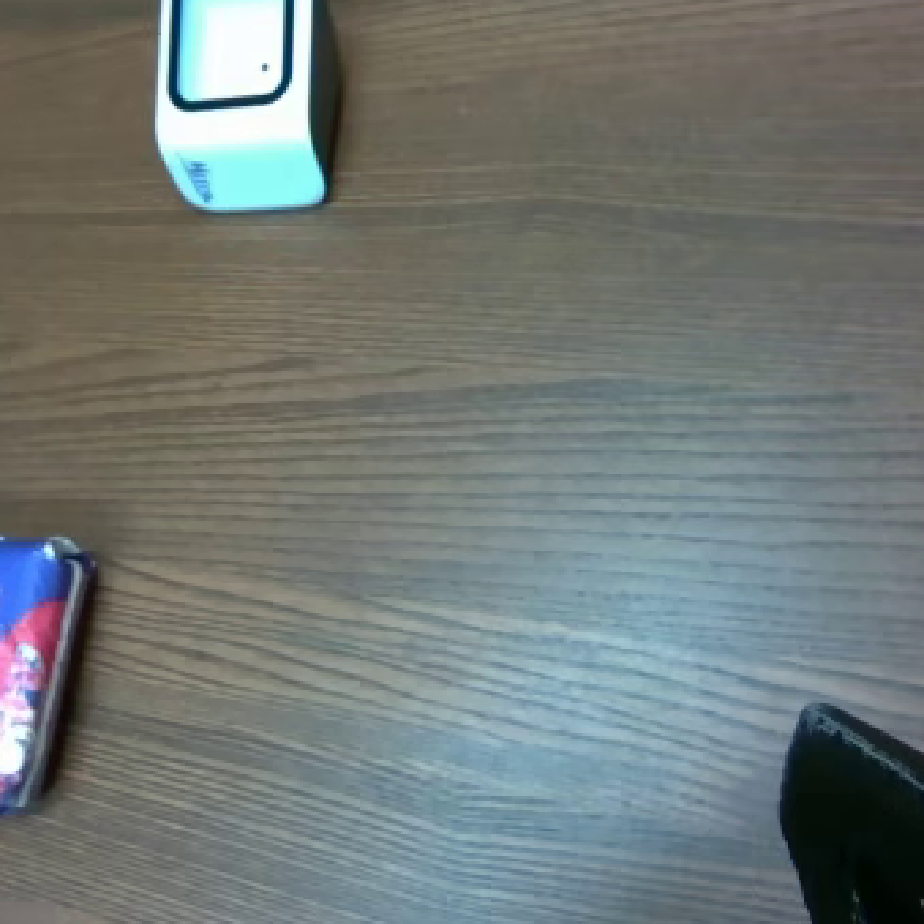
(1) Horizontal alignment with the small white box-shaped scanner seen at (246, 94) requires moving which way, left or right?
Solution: With respect to the fingers, the small white box-shaped scanner seen at (246, 94) is located on the left.
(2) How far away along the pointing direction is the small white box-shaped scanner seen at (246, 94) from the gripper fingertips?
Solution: Depth-wise, along the approach, the small white box-shaped scanner seen at (246, 94) lies in front of the fingers by 0.425 meters.
